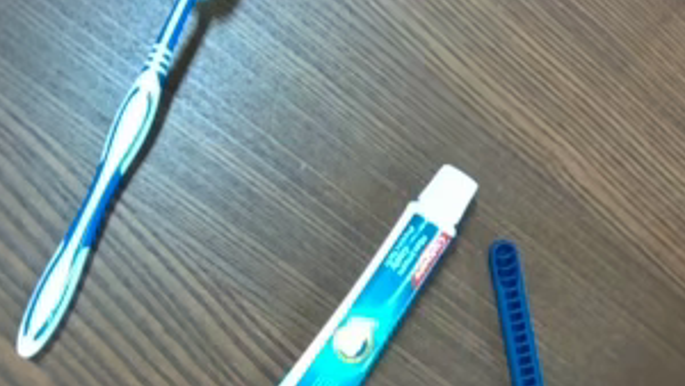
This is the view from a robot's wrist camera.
I want to know how far the surface at column 186, row 108 is from the camera. 29.8 cm
distance camera the surface at column 551, row 90 30.4 cm
Does the surface at column 325, row 138 lie beyond 10 cm of the camera? (Y/N) Y
Find the distance between the surface at column 679, row 115 and the surface at column 186, row 220. 20.4 cm
How far from the camera would you say the surface at column 186, row 220 is? 29.3 cm
What is the depth value of the surface at column 679, row 115? 30.5 cm
